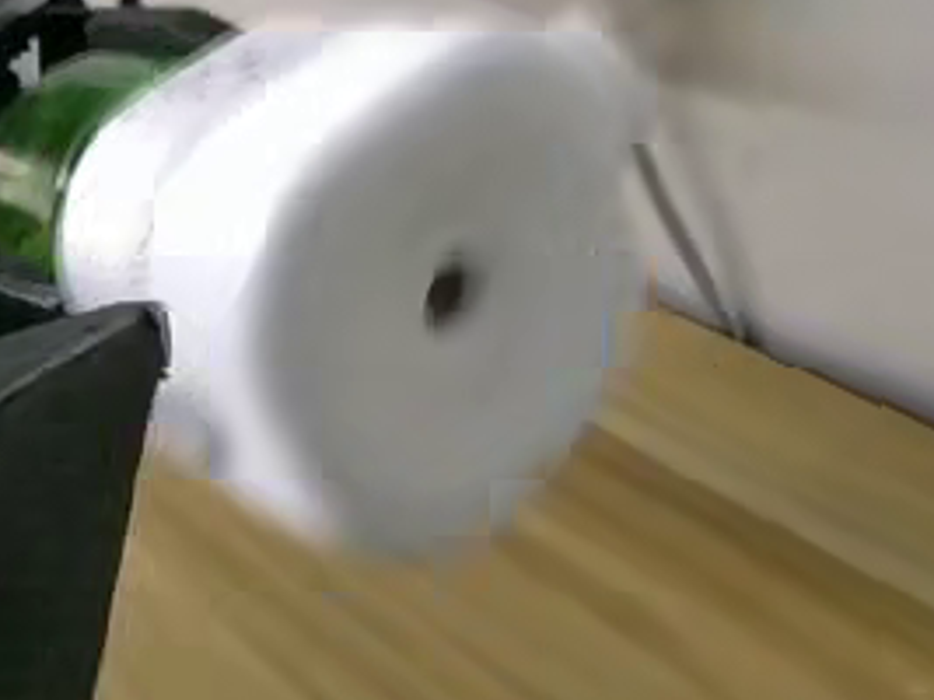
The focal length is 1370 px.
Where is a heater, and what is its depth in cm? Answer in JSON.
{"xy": [390, 271], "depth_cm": 14.1}
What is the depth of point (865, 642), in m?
0.394
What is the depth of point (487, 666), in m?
0.439
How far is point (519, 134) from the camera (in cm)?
15.2
